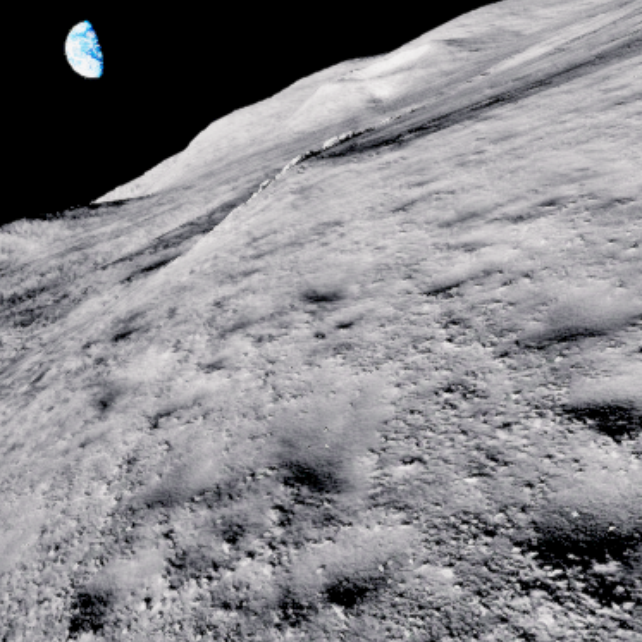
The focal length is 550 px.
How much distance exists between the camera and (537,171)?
8.67 meters

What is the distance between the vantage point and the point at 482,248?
23.7 ft

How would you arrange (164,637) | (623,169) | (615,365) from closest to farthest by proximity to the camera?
1. (164,637)
2. (615,365)
3. (623,169)

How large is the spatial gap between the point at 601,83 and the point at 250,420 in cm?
1033

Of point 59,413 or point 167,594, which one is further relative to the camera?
point 59,413

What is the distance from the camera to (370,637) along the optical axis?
10.2 ft

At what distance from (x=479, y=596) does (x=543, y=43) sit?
34.5m

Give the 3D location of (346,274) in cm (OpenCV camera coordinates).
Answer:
(43, -79, 897)

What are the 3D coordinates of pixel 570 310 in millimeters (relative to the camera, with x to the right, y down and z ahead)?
(2298, -113, 5032)

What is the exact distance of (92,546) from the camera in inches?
212

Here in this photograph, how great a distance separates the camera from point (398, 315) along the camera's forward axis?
265 inches

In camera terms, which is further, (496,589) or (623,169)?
(623,169)

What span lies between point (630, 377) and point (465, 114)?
45.2ft

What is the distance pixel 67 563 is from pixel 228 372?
3076 millimetres

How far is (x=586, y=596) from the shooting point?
9.06 ft

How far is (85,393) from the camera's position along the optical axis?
1099 centimetres

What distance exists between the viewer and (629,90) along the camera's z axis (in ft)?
32.5

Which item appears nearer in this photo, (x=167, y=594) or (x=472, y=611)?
(x=472, y=611)

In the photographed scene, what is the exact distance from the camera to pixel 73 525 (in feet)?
19.6

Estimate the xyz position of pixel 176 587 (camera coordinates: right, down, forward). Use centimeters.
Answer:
(-105, 193, 426)

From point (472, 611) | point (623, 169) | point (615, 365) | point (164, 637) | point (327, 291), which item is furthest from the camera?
point (327, 291)

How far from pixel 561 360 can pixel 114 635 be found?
3.89 m

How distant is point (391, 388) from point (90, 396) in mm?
7209
